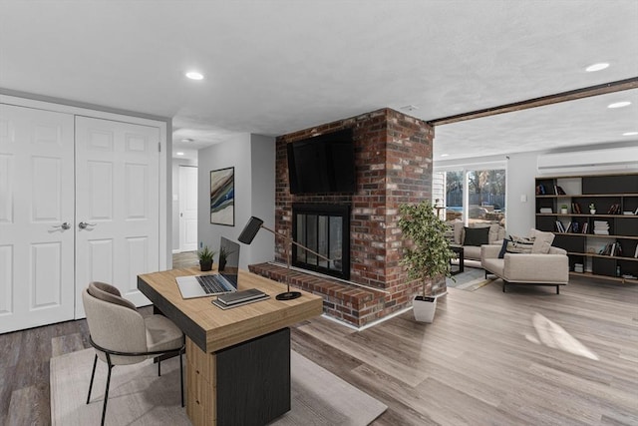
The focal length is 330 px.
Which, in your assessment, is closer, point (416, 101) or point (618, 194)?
point (416, 101)

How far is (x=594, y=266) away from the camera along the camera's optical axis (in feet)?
18.1

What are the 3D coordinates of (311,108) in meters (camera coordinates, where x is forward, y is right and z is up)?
(3.51, -0.08, 1.13)

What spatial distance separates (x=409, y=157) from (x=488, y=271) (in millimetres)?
2748

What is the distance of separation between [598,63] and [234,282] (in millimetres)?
3002

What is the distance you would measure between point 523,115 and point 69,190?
5.07 m

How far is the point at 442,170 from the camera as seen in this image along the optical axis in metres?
7.84

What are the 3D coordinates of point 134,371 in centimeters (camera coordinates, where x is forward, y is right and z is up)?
(239, -136, -116)

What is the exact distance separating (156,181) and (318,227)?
2069 mm

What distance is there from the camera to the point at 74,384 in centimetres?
220

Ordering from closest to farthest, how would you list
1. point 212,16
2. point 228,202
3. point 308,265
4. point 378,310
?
point 212,16 < point 378,310 < point 308,265 < point 228,202

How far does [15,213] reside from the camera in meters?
3.06

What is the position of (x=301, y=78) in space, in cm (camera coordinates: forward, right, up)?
(267, -14, 110)

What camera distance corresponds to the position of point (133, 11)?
175cm

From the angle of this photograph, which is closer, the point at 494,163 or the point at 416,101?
the point at 416,101

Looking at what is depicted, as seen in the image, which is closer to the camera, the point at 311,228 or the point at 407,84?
the point at 407,84

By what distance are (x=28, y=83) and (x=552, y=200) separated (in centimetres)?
765

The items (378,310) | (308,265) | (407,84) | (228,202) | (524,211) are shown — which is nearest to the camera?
(407,84)

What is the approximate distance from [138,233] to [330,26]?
3124mm

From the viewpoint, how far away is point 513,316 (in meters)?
3.61

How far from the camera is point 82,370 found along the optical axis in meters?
2.39

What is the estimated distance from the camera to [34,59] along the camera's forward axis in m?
2.36

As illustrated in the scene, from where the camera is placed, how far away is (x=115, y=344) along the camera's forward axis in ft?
5.59
